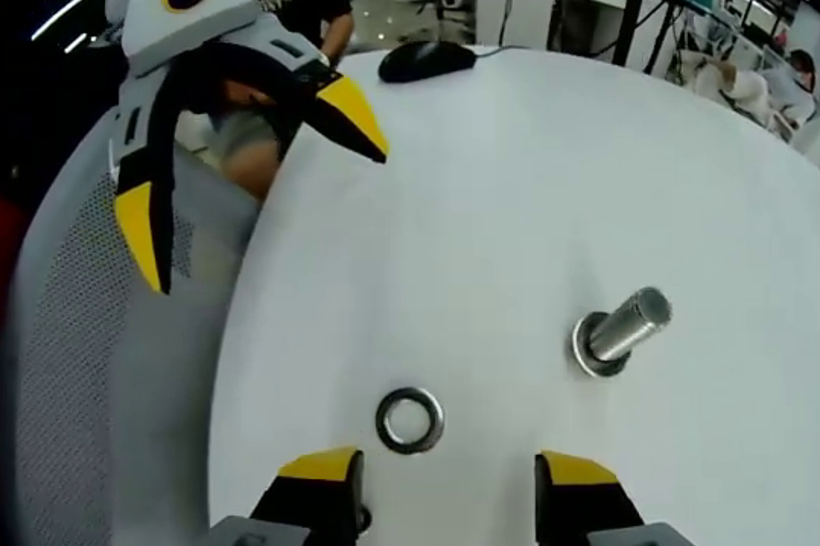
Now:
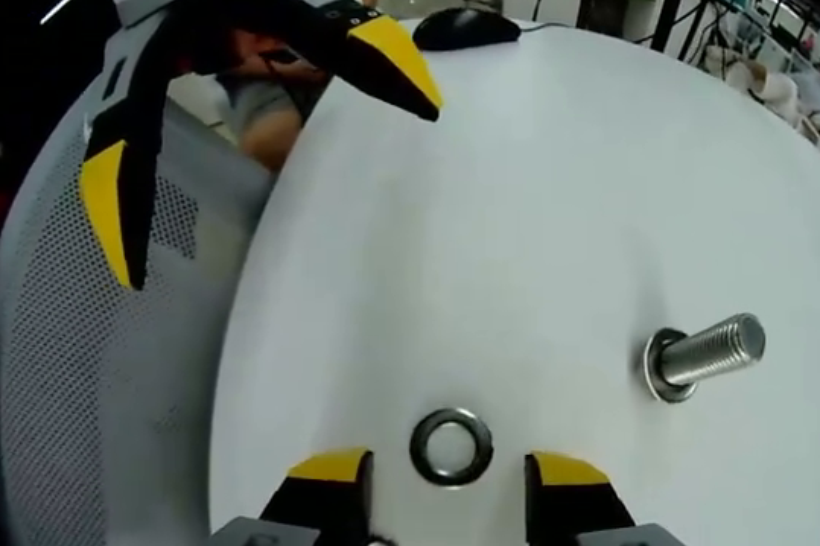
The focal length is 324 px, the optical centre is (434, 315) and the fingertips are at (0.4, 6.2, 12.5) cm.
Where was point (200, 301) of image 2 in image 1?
[197, 318]
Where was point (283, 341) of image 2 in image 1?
[272, 348]
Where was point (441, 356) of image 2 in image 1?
[400, 348]
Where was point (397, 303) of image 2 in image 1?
[365, 309]
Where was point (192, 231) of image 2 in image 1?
[188, 254]
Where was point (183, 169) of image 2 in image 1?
[182, 200]
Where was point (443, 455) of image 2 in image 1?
[402, 426]
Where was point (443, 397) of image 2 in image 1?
[402, 381]
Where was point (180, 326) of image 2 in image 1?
[181, 338]
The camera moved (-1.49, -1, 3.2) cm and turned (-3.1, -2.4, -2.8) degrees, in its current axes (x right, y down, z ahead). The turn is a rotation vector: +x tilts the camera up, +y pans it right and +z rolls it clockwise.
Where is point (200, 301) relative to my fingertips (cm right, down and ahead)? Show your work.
Match in image 1: (197, 318)
Lens distortion: too large to triangulate
Depth by eye ≈ 15.9 cm
Right of the camera ≈ -14.2 cm
Down from the camera ≈ -0.8 cm
Offset = (right, down, depth) − fingertips = (-14.2, -0.8, 15.9) − (0.4, 6.2, 12.5) = (-14.6, -7.0, 3.4) cm
Between the fingers? no
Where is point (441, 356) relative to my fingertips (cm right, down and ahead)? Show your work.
Match in image 1: (400, 348)
Lens distortion: small
Corrected for the turn = (400, 348) rotated by (3.1, 2.4, 2.8) degrees = (413, 329)
Shift in x = 413 − 441 = -28 px
Pixels from centre = 413 − 434 = -21 px
Depth = (focal length × move right − pixels from centre × move ahead) ÷ shift = (324 × (-1.49) − (-21) × 3.2) ÷ (-28) = (-482.76 − (-67.2)) ÷ (-28) = -415.56 ÷ (-28) = 14.8 cm
Right of the camera = (x − centre x) × depth ÷ focal length = (441 − 434) × 14.8 ÷ 324 = 0.3 cm
Down from the camera = (y − centre y) × depth ÷ focal length = (356 − 315) × 14.8 ÷ 324 = 1.9 cm
Offset = (right, down, depth) − fingertips = (0.3, 1.9, 14.8) − (0.4, 6.2, 12.5) = (-0.1, -4.3, 2.3) cm
Between the fingers? no
